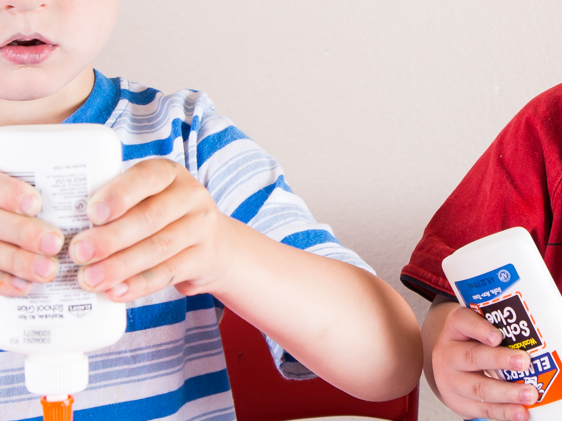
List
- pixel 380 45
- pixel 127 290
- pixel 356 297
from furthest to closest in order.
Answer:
1. pixel 380 45
2. pixel 356 297
3. pixel 127 290

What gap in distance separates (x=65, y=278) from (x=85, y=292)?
0.01 metres

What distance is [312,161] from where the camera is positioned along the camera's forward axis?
4.06ft

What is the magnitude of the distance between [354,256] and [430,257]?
0.32 ft

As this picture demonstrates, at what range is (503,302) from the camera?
67 centimetres

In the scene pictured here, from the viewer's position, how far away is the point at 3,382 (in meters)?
0.89

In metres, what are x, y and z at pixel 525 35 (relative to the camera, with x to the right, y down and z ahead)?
(0.27, -0.19, 1.18)

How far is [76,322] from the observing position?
601 mm

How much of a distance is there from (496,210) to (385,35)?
34 centimetres

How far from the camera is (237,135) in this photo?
94 centimetres

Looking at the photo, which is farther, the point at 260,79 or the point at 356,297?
the point at 260,79

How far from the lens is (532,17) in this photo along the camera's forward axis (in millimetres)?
1178

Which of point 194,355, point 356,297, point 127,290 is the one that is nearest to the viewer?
point 127,290

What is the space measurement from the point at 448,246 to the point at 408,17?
35 cm

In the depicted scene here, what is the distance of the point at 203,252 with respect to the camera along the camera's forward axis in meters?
0.69

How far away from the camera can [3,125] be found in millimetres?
905

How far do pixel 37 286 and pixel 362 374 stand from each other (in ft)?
1.01

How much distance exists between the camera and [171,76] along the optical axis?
4.02 ft

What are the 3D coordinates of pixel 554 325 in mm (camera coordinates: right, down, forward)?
(164, 69, 660)

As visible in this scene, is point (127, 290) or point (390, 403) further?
point (390, 403)

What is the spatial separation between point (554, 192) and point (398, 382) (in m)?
0.22

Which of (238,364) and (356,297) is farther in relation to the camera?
(238,364)

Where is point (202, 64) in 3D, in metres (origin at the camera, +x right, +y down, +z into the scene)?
(-0.09, -0.16, 1.22)
